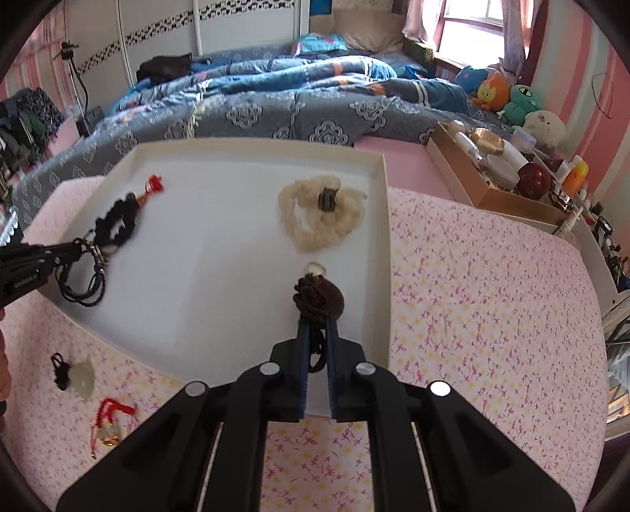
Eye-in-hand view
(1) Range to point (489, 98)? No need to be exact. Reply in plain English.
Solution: Looking through the camera, point (489, 98) is about 65 centimeters away.
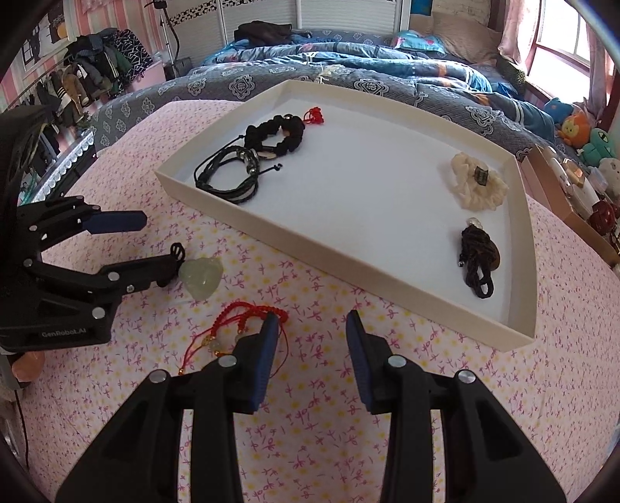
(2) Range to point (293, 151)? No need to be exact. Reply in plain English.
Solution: Looking through the camera, point (293, 151) is about 22 centimeters away.
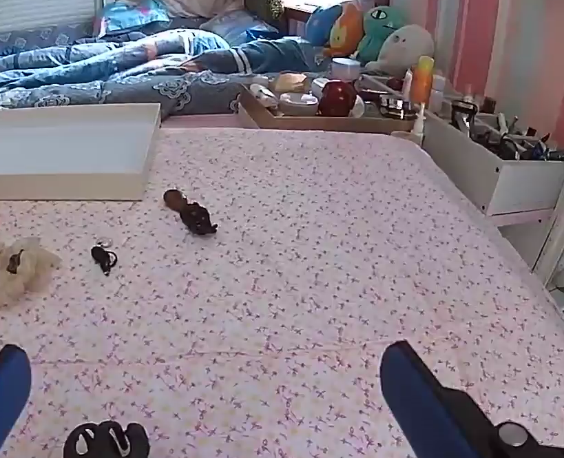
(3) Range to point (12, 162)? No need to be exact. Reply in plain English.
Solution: Looking through the camera, point (12, 162) is about 48 centimeters away.
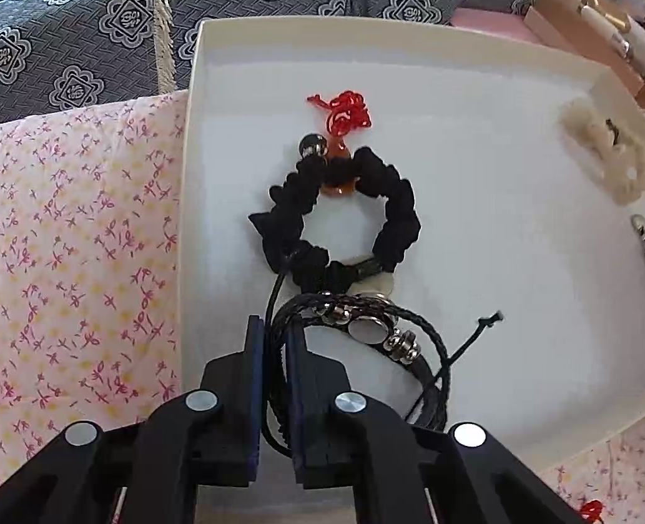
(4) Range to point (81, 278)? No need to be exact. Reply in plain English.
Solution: Looking through the camera, point (81, 278) is about 14 centimeters away.
